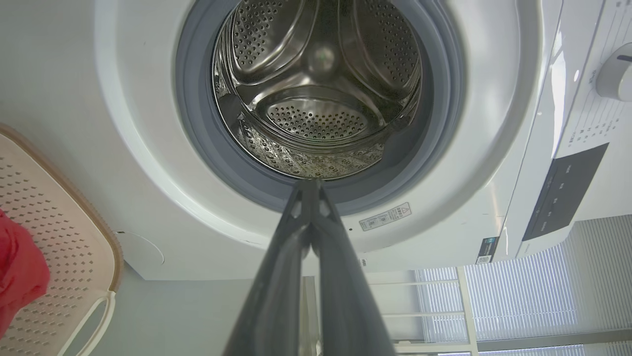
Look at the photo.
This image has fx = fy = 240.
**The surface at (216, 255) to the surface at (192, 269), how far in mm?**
84 millimeters

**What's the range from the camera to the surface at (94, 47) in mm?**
262 millimeters

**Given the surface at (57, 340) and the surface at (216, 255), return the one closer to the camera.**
The surface at (57, 340)

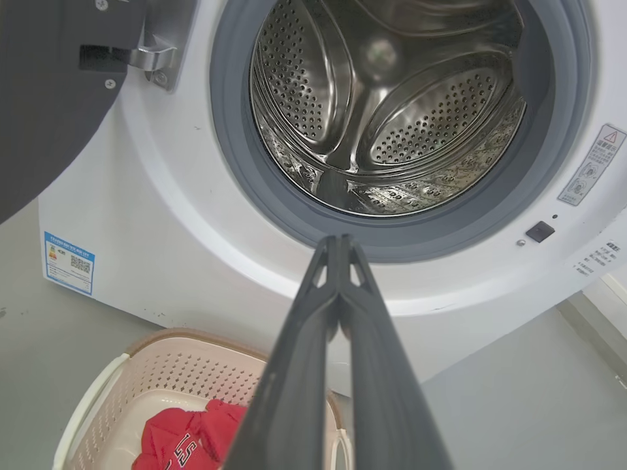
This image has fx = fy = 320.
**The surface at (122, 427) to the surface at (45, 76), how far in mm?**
440 millimeters

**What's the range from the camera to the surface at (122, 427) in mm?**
457 millimeters

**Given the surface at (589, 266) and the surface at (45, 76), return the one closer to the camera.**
The surface at (45, 76)

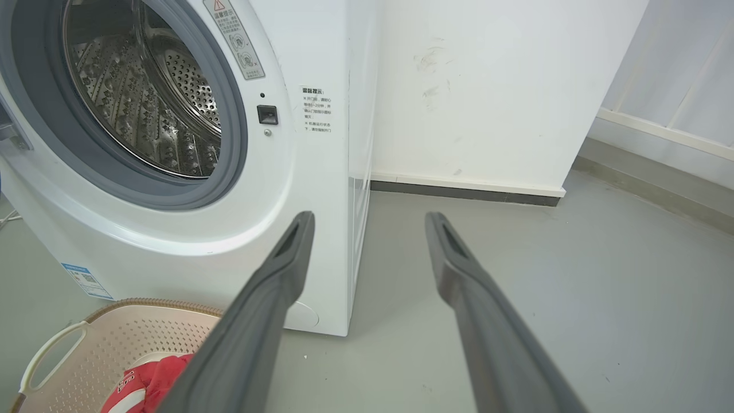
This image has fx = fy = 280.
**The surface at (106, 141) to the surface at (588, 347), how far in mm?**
1029 millimeters

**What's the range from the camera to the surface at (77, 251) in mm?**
522 millimeters

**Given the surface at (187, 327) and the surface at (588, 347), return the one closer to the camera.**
The surface at (187, 327)

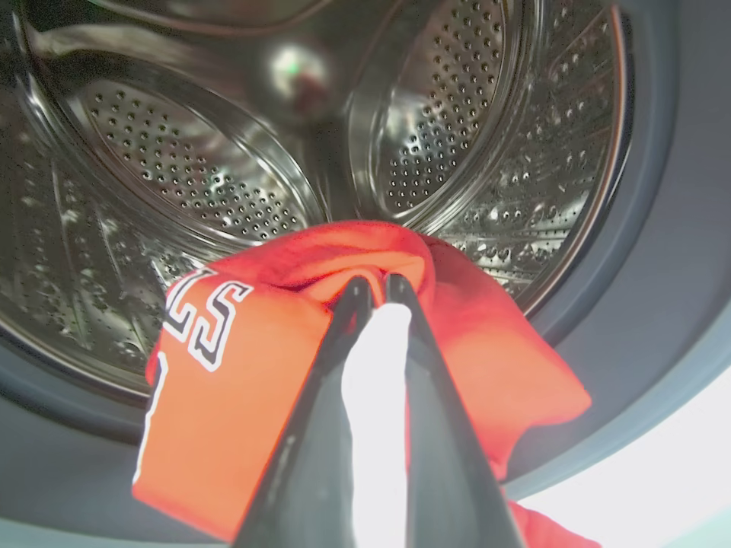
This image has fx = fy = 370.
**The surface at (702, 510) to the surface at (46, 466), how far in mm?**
345 millimeters

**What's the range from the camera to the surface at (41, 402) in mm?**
189 millimeters

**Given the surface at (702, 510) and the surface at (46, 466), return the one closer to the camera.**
The surface at (46, 466)

